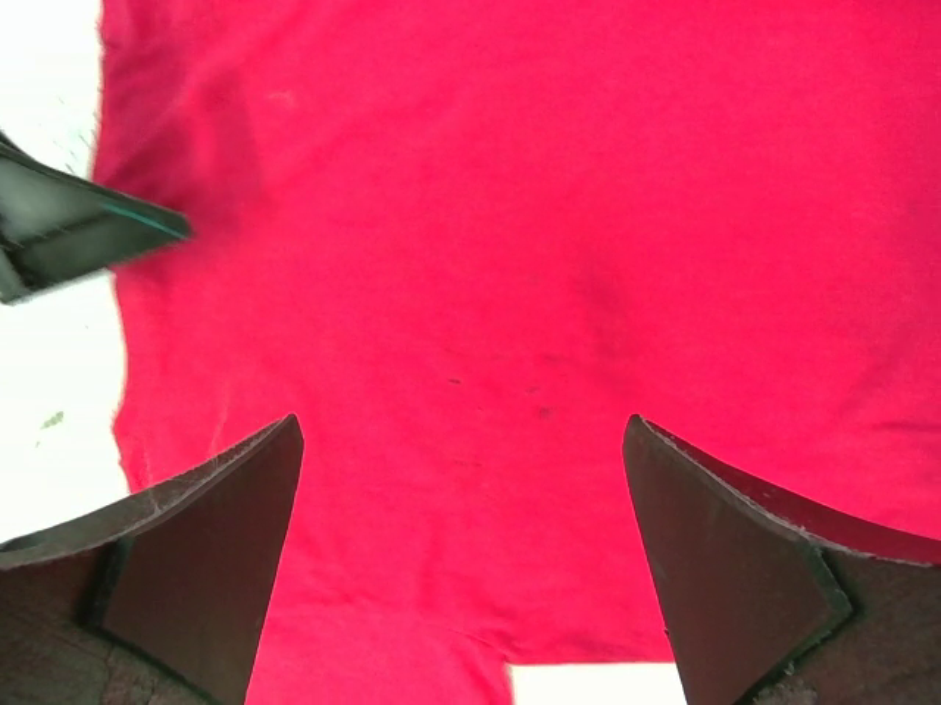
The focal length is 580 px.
How far ahead, along the approach direction, is the crimson cloth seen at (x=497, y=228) from the gripper fingers?
(a) 183mm
(b) 95mm
(c) 50mm
(d) 350mm

(a) 183mm

left shift needed to align gripper with the crimson cloth?
(a) Yes
(b) No

(b) No

